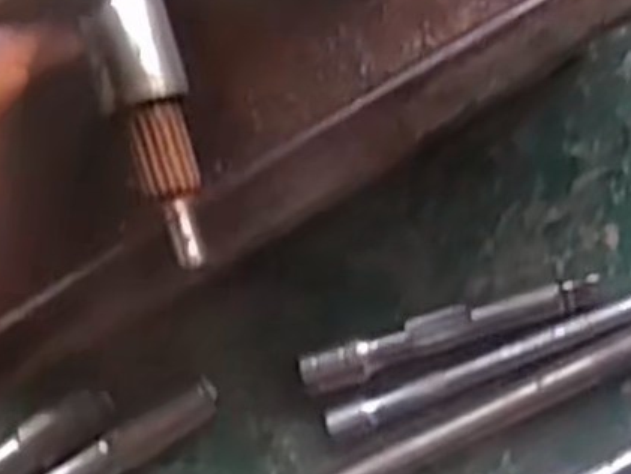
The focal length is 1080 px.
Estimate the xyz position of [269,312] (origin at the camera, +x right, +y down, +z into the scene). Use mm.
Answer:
(-19, 32, 452)

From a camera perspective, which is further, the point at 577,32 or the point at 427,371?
the point at 427,371

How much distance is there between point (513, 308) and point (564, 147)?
6.8cm

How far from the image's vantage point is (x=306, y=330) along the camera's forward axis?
45.3 centimetres

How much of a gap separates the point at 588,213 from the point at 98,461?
22.2 centimetres

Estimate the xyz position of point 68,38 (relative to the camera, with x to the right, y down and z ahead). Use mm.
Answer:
(-65, -52, 288)

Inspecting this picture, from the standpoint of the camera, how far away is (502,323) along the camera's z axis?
16.90 inches

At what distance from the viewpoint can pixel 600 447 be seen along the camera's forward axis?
1.450 ft

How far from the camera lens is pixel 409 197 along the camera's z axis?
0.445m

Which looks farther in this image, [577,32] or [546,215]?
[546,215]

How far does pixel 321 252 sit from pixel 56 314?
0.128 metres

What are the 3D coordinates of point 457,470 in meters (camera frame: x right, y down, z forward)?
(0.059, 0.096, 0.442)

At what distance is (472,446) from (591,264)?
0.088 m

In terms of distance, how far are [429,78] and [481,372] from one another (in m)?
0.141

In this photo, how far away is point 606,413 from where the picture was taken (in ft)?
1.452

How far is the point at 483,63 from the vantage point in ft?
1.115

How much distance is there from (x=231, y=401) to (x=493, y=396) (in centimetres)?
10.9

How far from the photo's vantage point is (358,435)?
43.6cm

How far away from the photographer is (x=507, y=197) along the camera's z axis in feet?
1.443

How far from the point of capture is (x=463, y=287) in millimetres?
446
